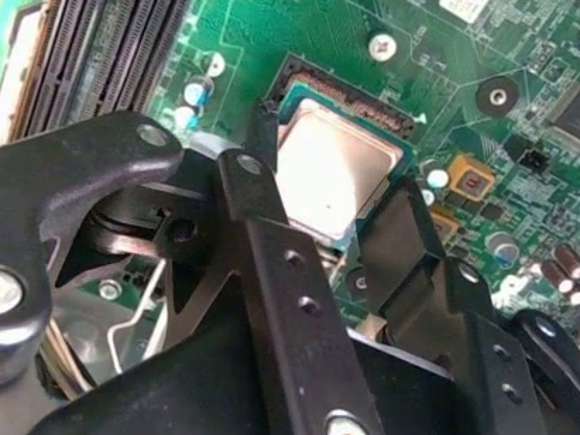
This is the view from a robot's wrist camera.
Out of the spot at (460, 431) and the spot at (484, 69), the one further from the camera is the spot at (484, 69).
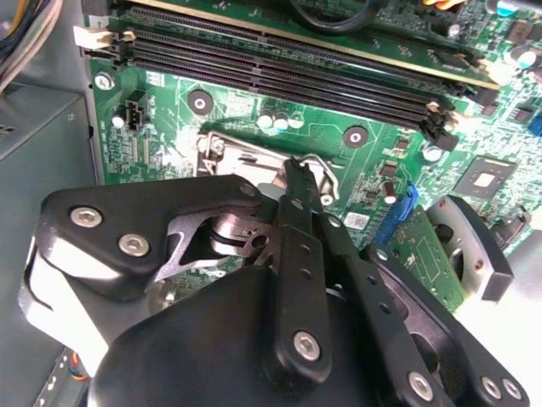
Out of the spot at (201, 283) and the spot at (253, 206), the one further from the camera is the spot at (201, 283).
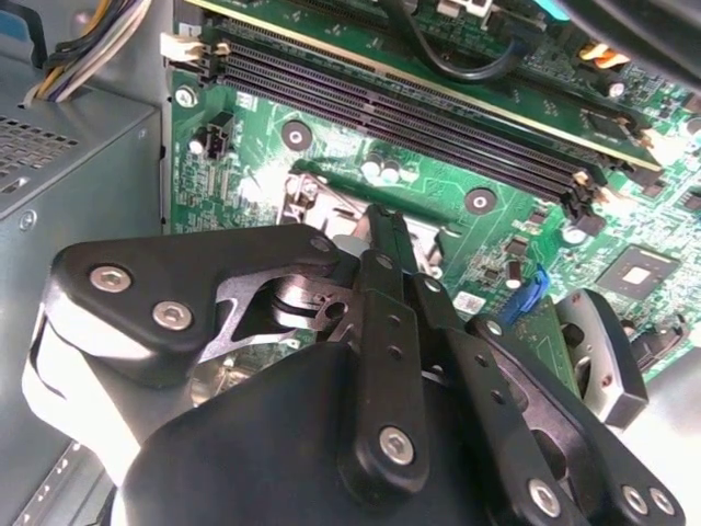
Out of the spot at (298, 175) and the spot at (359, 408), the one further from the camera is the spot at (298, 175).
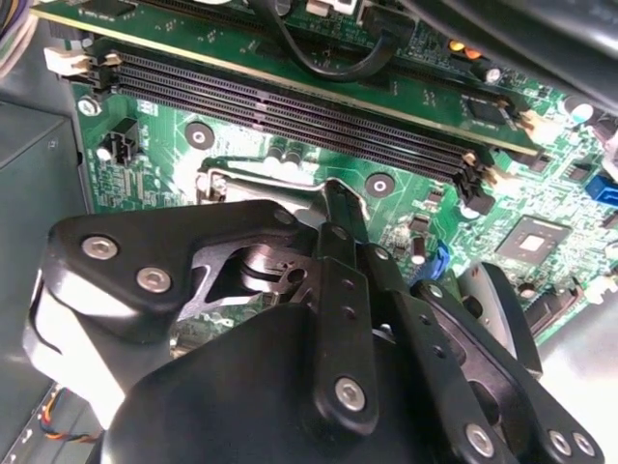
Out of the spot at (518, 85) and the spot at (74, 291), the one further from the camera is the spot at (518, 85).
